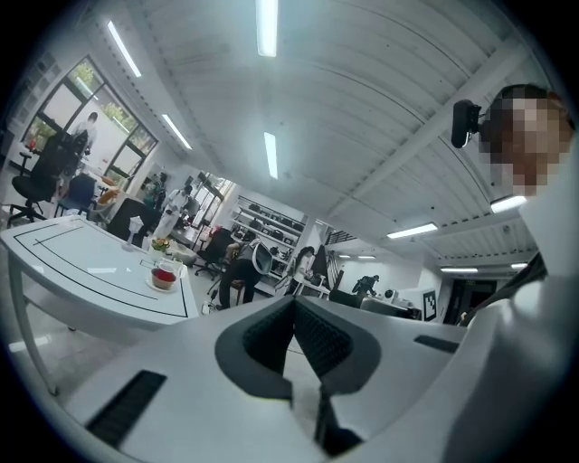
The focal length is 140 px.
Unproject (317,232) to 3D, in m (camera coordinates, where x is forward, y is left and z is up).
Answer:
(5.049, -1.007, -0.096)

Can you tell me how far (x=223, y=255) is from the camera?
288.1cm

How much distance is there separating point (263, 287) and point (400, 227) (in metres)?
3.791

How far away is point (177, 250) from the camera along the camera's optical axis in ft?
7.708

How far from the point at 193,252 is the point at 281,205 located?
281.1 centimetres

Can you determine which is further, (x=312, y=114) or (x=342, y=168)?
(x=342, y=168)

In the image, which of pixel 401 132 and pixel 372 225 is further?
pixel 372 225

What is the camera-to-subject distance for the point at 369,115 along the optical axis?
1169mm

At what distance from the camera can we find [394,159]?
1424mm

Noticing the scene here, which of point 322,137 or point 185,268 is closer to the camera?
point 185,268

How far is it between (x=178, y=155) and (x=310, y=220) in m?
4.844

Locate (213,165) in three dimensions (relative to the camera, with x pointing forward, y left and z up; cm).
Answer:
(365.2, 236.4, 198.0)

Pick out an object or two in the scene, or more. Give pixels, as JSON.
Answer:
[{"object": "cup", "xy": [165, 275]}]

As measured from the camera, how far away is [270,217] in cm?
368.2

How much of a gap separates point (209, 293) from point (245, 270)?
1.044 metres

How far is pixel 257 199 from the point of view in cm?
420.5

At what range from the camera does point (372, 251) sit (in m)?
4.981

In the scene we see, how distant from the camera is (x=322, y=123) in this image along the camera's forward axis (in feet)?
5.069
